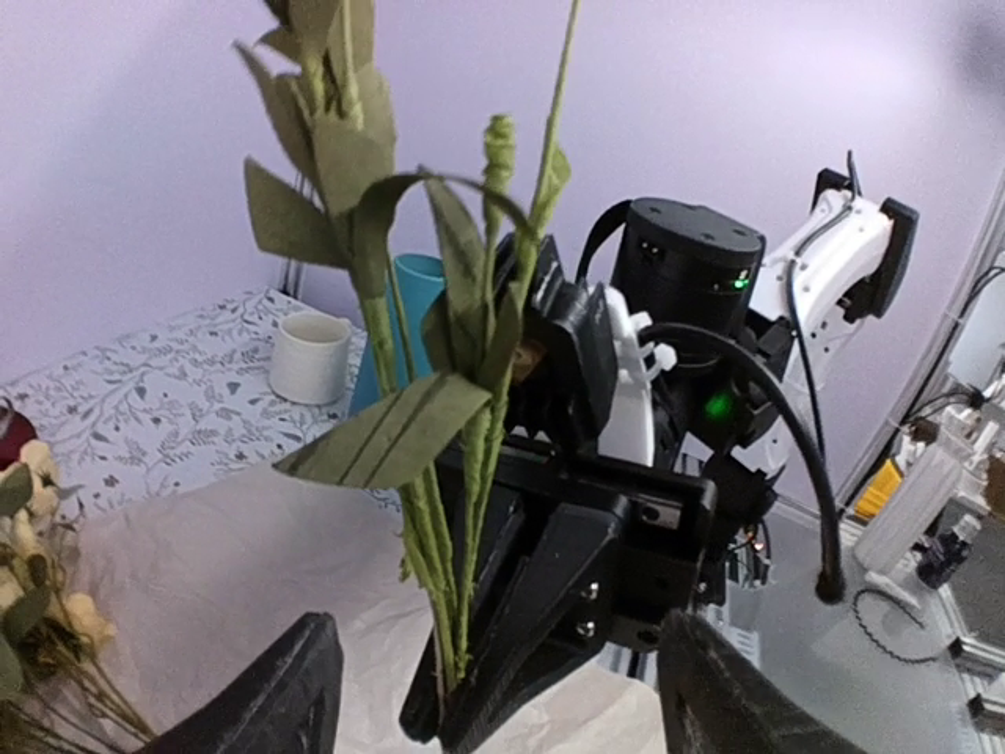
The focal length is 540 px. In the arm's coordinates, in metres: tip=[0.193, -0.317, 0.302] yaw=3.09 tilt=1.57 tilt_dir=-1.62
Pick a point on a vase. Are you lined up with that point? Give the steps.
Vase: pixel (420, 274)
Where the gripper would land, going straight down: (443, 740)
Error right in the picture ≈ -0.062 m
Error up in the picture ≈ 0.433 m
Picture right, in the arm's axes = (cos(yaw), sin(yaw)) = (cos(3.09), sin(3.09)) = (-0.999, 0.052)
Picture up, in the arm's axes = (-sin(yaw), cos(yaw)) = (-0.052, -0.999)
Move = error right × picture right + error up × picture up = -0.062 × (-0.999, 0.052) + 0.433 × (-0.052, -0.999) = (0.039, -0.436) m
Goal = tip + move = (0.193, -0.317) + (0.039, -0.436) = (0.232, -0.753) m
Length of the move = √(0.039² + (-0.436)²) = 0.438 m
Lined up (within 0.02 m)? 0.438 ≥ 0.02, so no
